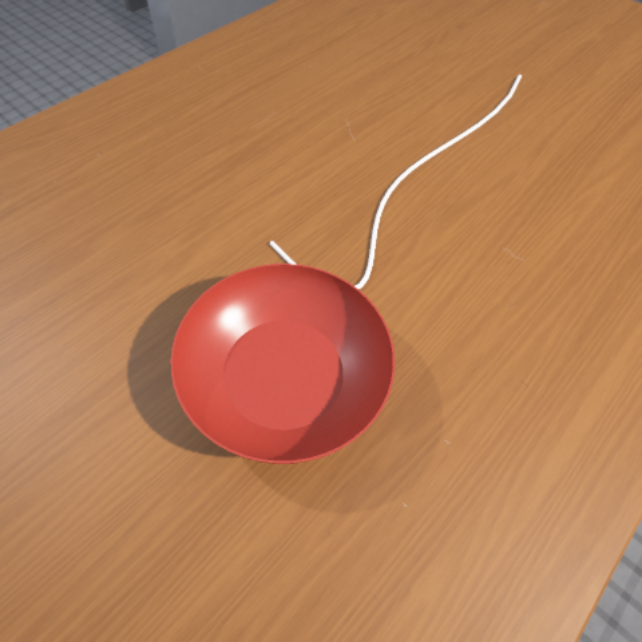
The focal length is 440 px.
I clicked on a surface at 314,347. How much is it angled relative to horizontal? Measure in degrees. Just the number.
0

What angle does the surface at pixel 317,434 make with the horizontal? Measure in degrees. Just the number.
36

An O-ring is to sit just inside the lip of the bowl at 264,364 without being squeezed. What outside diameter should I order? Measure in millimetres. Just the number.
121

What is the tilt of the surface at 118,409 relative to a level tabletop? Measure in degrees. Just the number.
0

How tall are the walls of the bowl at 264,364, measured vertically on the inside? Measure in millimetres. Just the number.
27

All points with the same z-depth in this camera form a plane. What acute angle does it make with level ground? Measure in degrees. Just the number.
32

